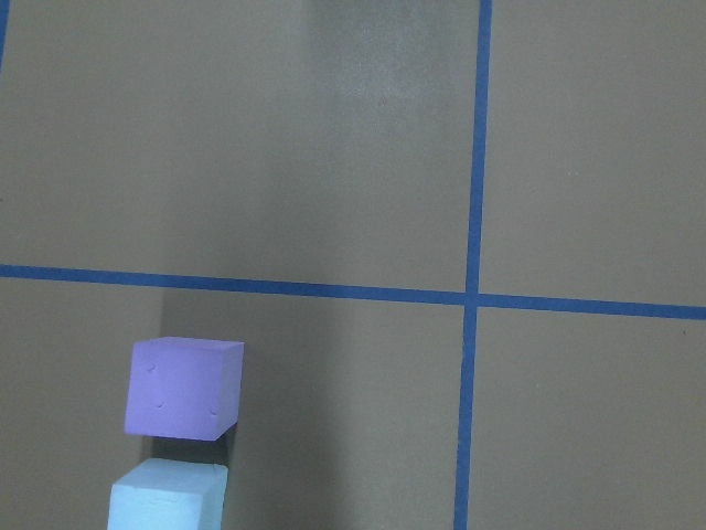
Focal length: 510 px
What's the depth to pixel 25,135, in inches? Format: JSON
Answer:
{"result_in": 16.4}
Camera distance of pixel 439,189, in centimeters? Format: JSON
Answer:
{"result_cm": 40.5}
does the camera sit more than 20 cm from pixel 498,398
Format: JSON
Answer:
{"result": true}
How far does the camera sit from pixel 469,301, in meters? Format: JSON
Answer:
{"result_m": 0.398}
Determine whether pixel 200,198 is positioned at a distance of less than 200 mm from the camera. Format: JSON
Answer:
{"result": false}
